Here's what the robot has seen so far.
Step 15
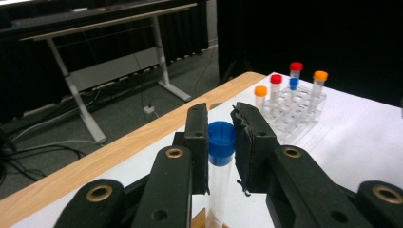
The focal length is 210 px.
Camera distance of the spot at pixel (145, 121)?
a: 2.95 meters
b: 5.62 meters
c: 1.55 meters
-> c
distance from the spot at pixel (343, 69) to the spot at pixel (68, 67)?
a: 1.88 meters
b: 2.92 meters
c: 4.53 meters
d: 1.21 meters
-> a
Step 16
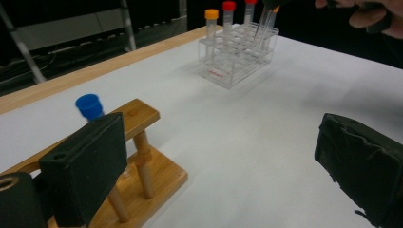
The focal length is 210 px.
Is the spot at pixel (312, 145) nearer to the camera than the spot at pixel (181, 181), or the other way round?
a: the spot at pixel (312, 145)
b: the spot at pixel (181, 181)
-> b
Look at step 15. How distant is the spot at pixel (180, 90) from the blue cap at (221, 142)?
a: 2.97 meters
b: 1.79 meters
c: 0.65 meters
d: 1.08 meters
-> b
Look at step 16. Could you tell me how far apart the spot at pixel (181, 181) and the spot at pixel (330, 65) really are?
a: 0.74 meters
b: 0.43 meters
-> b
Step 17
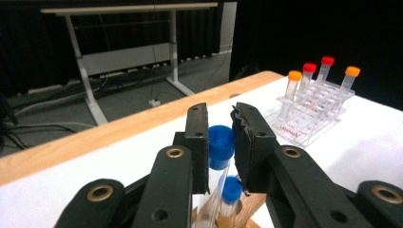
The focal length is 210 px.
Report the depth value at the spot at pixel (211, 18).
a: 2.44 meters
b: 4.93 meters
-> a
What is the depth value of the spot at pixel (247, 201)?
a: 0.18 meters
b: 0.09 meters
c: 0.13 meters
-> a
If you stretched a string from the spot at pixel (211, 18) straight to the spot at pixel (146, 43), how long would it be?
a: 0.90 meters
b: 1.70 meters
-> a
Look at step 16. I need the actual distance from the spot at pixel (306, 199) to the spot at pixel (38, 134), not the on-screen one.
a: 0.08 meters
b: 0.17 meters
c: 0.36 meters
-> c
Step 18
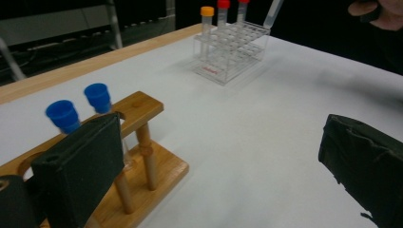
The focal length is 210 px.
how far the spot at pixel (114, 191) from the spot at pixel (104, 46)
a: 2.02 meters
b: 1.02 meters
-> a
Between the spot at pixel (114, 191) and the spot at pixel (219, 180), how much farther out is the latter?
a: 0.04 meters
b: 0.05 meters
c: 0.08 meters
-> a
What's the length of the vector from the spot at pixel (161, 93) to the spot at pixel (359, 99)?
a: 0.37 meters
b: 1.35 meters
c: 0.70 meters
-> a
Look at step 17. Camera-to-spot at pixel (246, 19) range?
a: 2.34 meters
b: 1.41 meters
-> b
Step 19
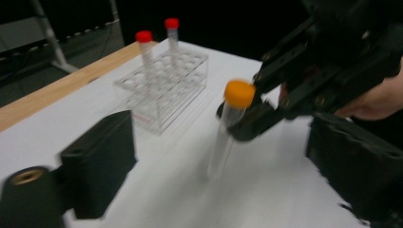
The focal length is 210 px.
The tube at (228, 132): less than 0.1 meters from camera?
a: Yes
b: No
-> b
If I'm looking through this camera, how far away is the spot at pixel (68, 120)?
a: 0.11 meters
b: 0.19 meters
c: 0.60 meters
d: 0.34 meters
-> d
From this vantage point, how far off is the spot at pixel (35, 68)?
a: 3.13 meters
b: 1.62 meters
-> b
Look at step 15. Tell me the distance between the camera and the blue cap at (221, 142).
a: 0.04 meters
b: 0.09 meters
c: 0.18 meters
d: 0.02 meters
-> b
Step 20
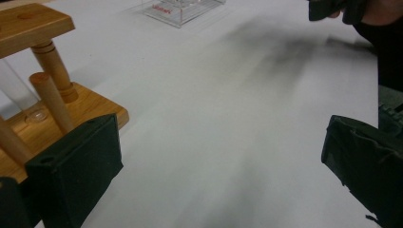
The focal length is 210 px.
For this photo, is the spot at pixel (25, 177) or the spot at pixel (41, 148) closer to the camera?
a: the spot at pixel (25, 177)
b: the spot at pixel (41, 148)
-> a
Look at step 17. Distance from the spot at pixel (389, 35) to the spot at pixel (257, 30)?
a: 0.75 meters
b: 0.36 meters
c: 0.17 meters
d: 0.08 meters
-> a
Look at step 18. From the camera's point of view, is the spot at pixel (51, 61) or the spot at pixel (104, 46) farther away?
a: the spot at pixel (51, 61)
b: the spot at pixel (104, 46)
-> b
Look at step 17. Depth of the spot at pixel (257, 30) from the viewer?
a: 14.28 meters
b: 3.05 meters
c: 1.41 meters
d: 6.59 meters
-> c
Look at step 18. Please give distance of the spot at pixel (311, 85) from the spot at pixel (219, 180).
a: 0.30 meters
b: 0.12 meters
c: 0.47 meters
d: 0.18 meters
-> a
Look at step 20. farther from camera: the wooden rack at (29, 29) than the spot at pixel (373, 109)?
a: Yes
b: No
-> b
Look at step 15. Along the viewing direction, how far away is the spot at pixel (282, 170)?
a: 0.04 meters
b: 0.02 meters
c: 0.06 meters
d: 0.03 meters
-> c
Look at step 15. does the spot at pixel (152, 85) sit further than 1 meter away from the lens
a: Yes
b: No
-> a
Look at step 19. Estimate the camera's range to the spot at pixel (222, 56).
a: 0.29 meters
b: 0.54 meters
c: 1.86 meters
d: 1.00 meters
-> b
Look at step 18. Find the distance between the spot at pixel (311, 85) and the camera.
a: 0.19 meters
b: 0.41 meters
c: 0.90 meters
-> b
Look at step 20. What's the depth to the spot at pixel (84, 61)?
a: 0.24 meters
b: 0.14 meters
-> a
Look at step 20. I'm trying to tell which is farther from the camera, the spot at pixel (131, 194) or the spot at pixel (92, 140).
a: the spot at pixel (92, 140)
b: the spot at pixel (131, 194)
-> b
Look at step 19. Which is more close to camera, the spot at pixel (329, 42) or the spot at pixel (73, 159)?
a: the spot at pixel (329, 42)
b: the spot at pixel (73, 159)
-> b
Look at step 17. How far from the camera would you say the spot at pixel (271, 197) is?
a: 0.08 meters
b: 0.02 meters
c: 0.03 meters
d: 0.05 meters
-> a
